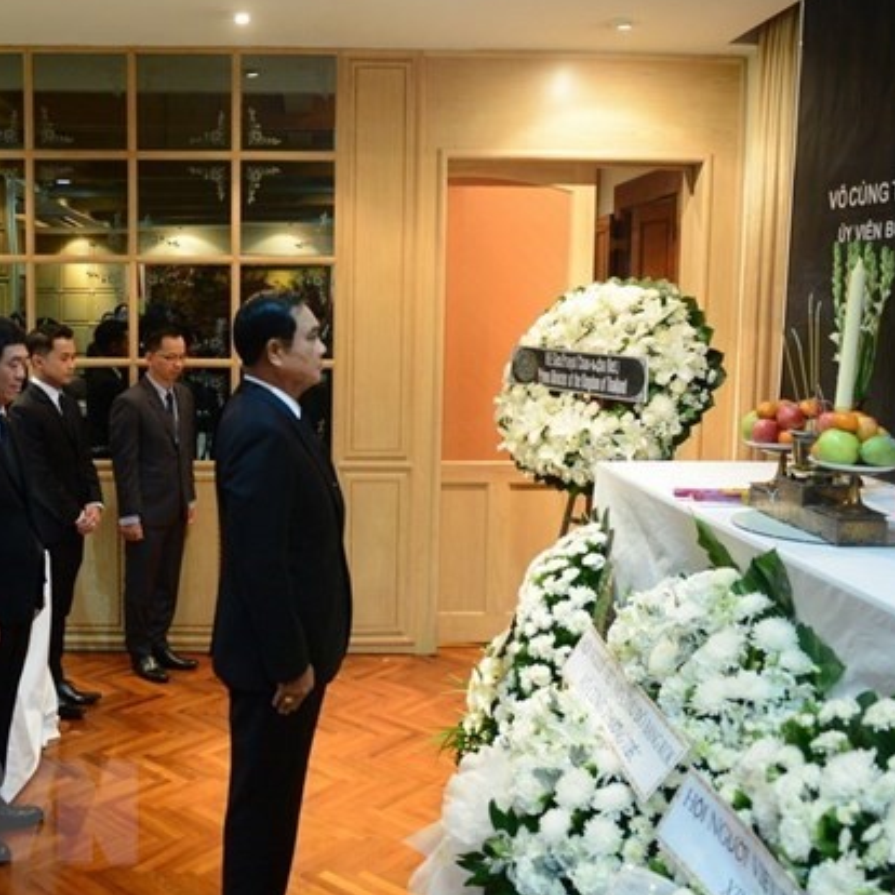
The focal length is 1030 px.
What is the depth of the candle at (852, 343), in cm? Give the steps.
Edge pixels: (858, 259), (843, 410)
True size ≈ 25.8 cm
Size in pixels = √((858 − 843)² + (410 − 259)²) = 152 px
Depth = focal length × true size / size in pixels = 1030 × 25.8 / 152 = 174.8 cm
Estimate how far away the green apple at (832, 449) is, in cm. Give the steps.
Edge pixels: (811, 447), (859, 447)
True size ≈ 7.2 cm
Size in pixels = 859 − 811 = 48 px
Depth = focal length × true size / size in pixels = 1030 × 7.2 / 48 = 154.5 cm
